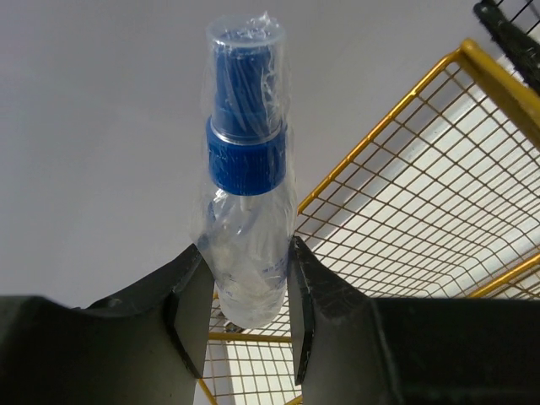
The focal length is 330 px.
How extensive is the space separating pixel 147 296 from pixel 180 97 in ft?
0.88

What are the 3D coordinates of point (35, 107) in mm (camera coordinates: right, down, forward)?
(-201, -86, 288)

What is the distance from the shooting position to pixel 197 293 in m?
0.10

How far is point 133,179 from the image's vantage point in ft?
1.22

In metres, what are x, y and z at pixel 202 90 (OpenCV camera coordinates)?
(-0.057, -0.108, 0.310)

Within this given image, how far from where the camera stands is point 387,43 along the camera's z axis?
0.31 m

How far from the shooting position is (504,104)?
0.16 metres

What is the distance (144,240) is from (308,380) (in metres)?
0.42

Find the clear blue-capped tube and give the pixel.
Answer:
[246,177]

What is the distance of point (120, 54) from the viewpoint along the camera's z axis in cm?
27.1

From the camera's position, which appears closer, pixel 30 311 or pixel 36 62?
pixel 30 311

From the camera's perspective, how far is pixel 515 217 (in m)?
0.29

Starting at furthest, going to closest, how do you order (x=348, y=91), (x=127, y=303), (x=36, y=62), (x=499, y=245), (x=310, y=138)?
1. (x=310, y=138)
2. (x=348, y=91)
3. (x=499, y=245)
4. (x=36, y=62)
5. (x=127, y=303)

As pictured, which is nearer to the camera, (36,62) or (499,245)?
(36,62)

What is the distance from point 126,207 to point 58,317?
38.7cm

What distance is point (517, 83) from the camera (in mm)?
120

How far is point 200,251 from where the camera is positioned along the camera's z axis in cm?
12.0

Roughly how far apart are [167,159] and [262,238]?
270mm
